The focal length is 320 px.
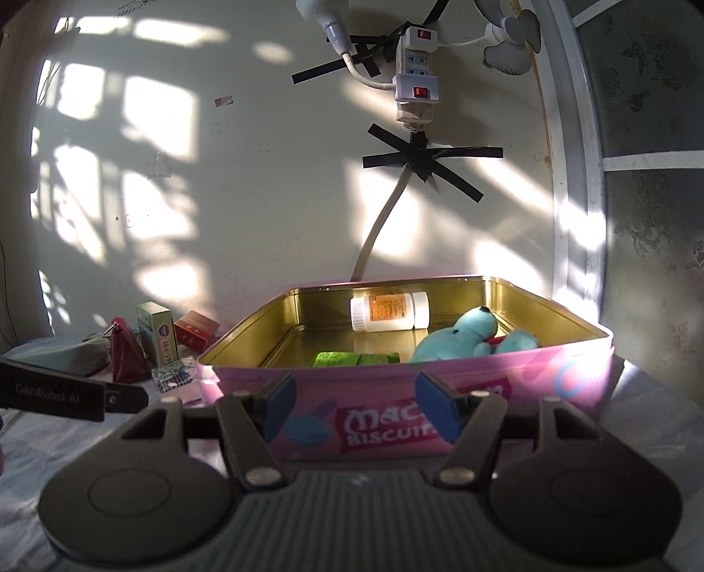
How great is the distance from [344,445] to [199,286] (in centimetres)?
42.9

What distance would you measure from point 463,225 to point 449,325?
6.57 inches

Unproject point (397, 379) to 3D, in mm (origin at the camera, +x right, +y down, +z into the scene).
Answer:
(21, 44, 185)

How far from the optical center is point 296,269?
0.515 meters

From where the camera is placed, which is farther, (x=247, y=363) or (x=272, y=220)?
(x=272, y=220)

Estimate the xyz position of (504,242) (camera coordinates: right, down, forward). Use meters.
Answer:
(0.246, -0.103, 0.517)

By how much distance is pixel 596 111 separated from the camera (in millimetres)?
374

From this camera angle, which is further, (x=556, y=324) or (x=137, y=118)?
(x=137, y=118)

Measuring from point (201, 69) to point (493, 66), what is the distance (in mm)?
471

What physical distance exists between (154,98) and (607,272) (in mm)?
854

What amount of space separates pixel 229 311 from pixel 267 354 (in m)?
0.197

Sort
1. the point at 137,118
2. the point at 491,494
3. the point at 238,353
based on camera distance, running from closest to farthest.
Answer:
the point at 491,494, the point at 238,353, the point at 137,118

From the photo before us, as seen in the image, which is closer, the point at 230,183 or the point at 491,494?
the point at 491,494

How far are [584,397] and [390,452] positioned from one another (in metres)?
0.144

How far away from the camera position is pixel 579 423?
0.069 metres

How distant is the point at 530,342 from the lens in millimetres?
205

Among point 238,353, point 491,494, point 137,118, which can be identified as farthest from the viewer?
point 137,118

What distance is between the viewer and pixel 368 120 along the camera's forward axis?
46.0 centimetres

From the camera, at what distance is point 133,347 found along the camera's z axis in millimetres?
324

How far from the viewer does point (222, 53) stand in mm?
409

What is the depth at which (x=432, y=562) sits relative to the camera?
1.38 inches

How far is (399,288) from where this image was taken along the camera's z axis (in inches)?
19.11

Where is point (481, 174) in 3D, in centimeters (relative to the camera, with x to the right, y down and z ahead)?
(20.0, -21.2, 48.8)
